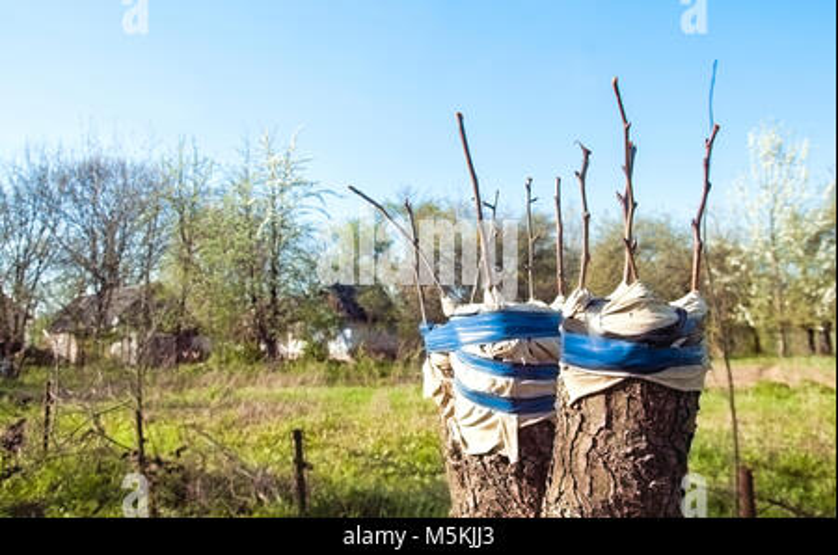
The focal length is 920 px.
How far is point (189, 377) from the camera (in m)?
1.611
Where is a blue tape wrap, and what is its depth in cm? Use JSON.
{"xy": [626, 354], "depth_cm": 103.0}
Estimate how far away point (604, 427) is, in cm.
105.7
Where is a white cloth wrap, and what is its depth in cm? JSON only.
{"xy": [632, 323], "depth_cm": 103.1}
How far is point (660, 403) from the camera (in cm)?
103.9
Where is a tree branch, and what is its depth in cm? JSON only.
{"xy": [628, 194], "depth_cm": 109.2}
